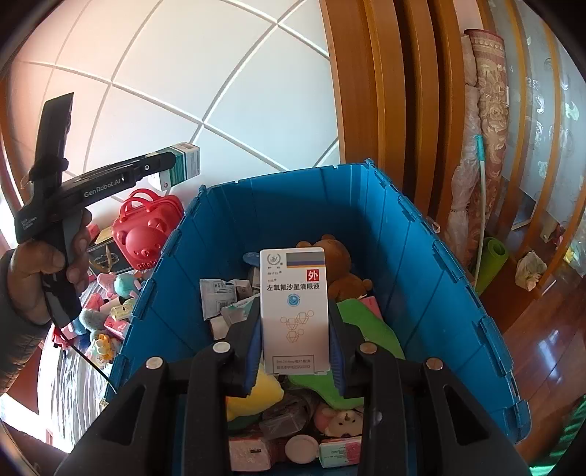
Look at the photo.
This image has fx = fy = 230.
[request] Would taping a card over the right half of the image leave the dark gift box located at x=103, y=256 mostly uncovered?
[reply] Yes
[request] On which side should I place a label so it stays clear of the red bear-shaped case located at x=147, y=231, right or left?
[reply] Right
